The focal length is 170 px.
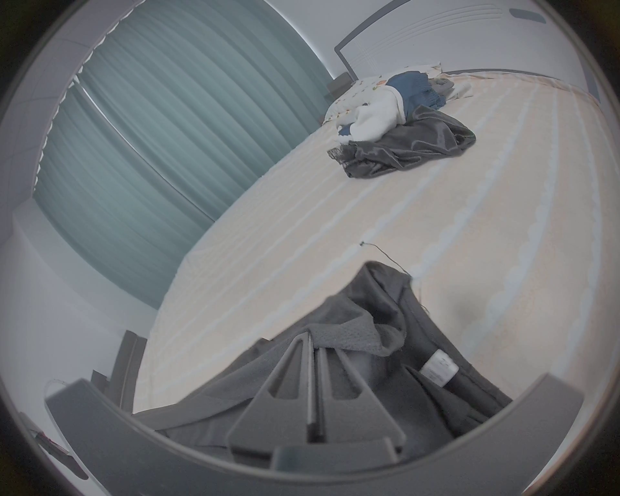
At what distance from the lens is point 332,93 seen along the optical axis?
3.753 ft

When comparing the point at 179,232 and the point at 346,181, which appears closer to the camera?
the point at 346,181

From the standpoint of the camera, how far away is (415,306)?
0.391 feet

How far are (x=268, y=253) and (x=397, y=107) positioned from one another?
0.40 metres

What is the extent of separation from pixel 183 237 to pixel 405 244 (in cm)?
183.9

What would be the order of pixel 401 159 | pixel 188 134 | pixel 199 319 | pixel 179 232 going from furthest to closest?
pixel 179 232 → pixel 188 134 → pixel 199 319 → pixel 401 159

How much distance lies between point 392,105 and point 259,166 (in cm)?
132.3

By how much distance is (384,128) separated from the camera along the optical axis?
254 mm

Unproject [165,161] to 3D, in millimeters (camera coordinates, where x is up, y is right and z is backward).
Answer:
(724, -1212, -1038)

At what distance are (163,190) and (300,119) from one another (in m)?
1.36

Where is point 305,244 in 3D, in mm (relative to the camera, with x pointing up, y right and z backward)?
(6, -6, -274)

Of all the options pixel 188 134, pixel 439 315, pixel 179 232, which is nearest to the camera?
pixel 439 315

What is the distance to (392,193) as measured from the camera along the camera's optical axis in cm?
22.4

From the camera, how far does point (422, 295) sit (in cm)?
12.6

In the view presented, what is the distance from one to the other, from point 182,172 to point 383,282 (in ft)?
5.46

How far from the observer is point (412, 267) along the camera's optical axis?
147mm

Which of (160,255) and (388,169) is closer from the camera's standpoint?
(388,169)

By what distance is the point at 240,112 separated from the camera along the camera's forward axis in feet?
3.49

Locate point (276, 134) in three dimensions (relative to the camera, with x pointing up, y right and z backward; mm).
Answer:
(965, -279, -1251)

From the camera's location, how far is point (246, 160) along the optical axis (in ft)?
4.20

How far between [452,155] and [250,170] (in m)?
1.46

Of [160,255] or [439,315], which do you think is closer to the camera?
[439,315]

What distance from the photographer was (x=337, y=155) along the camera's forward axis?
296 mm
